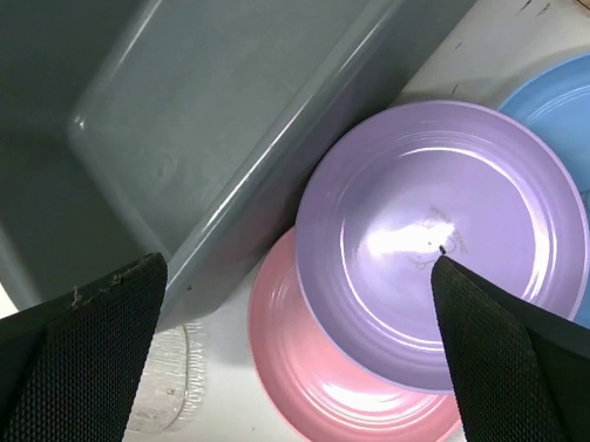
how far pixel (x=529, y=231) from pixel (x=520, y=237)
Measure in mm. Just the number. 7
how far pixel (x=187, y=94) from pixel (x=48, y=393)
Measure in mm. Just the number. 440
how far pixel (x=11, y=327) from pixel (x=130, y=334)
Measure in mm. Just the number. 37
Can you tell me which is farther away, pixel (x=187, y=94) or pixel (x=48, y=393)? pixel (x=187, y=94)
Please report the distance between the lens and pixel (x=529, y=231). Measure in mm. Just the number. 294
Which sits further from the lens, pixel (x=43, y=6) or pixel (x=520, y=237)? pixel (x=43, y=6)
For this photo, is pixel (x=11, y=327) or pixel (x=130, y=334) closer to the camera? pixel (x=11, y=327)
